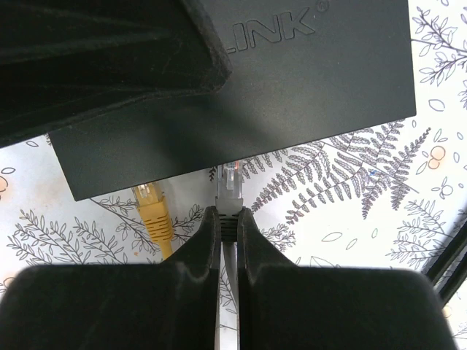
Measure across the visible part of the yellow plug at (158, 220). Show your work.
Actual span ≈ 1.3 cm
Opposite edges: (144, 224), (169, 217)
Span in the image = √((169 − 144)² + (224 − 217)²) = 26 px
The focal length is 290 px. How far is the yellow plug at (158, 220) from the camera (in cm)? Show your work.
Depth = focal length × actual span ÷ span in the image = 290 × 1.3 ÷ 26 = 14.5 cm
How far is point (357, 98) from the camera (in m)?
0.12
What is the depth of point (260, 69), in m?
0.12
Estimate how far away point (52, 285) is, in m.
0.03
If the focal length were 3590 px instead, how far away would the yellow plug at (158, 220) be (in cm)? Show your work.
Depth = focal length × actual span ÷ span in the image = 3590 × 1.3 ÷ 26 = 179.5 cm
